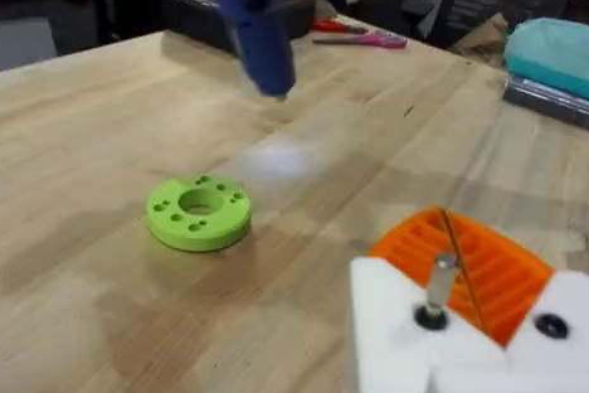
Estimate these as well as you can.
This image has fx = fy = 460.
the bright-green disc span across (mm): 85
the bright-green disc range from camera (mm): 420
